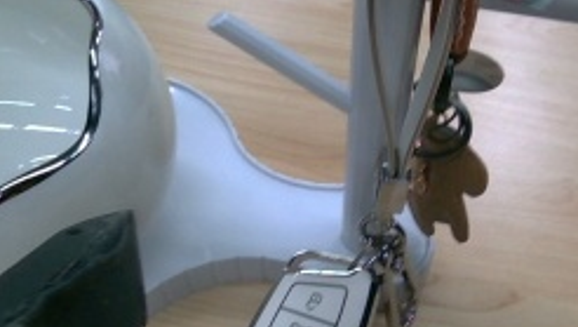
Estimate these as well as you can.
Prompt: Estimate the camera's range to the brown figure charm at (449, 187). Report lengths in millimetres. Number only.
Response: 172

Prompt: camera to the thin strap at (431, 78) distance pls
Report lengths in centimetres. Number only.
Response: 14.4

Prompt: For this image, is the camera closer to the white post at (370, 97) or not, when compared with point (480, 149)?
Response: yep

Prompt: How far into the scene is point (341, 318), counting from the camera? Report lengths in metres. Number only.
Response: 0.168

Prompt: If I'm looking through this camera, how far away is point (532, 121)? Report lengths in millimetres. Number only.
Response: 283

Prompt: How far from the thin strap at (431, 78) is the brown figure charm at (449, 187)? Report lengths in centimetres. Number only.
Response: 4.5

